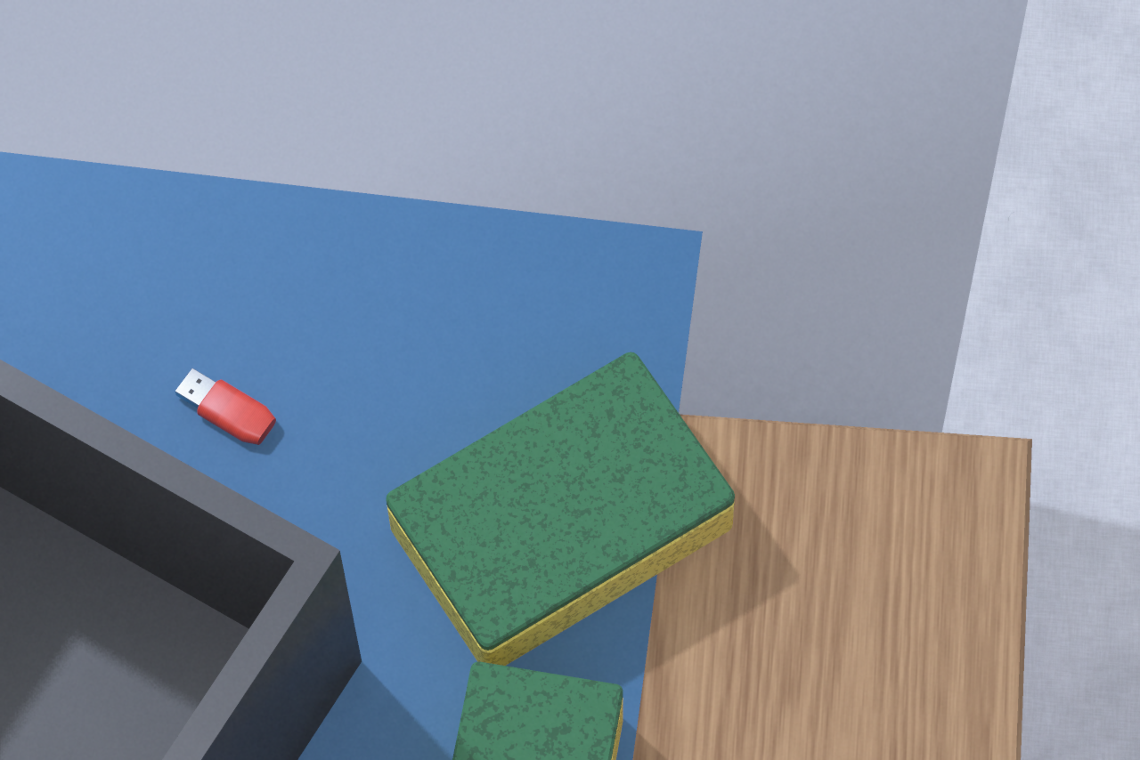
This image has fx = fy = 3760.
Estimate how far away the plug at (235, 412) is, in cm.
155.7
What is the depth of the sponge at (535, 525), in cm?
144.2
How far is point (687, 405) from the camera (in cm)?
231.4
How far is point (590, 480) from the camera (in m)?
1.434
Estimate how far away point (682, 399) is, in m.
2.306
